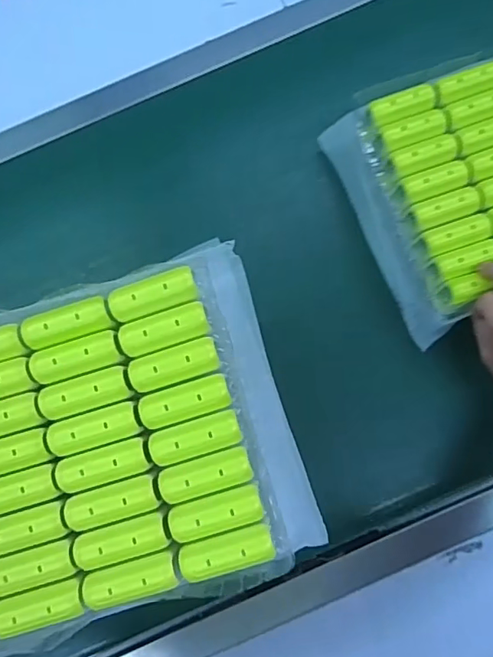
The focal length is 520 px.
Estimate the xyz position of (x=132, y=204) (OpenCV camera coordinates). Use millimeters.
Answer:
(-149, -157, 693)

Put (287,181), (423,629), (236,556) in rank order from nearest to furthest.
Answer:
(236,556)
(423,629)
(287,181)

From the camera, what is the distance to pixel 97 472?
421mm

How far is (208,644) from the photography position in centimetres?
58.8

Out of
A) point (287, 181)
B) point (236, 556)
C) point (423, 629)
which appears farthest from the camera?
point (287, 181)

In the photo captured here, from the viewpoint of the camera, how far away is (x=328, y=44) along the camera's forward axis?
710 millimetres

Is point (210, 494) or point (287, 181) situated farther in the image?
point (287, 181)

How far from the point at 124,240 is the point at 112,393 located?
0.986 ft

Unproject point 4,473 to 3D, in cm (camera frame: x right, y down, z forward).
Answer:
(-20.1, 12.3, 42.8)

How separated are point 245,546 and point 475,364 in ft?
1.180

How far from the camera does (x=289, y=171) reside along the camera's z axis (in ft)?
2.275

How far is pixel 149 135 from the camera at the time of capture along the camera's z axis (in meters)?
0.703

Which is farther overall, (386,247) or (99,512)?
(386,247)

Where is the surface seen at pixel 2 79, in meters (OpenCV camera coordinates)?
(-0.325, -0.328, 0.723)

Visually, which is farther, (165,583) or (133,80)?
(133,80)

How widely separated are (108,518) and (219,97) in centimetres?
54.6

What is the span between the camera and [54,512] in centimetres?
42.0

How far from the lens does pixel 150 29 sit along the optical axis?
0.724 m

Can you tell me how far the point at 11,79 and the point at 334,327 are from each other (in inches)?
21.29

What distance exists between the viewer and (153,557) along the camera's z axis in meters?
0.411

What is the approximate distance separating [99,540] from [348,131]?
528mm

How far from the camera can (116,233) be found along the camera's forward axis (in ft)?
2.247

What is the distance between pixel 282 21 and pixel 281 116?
4.93 inches
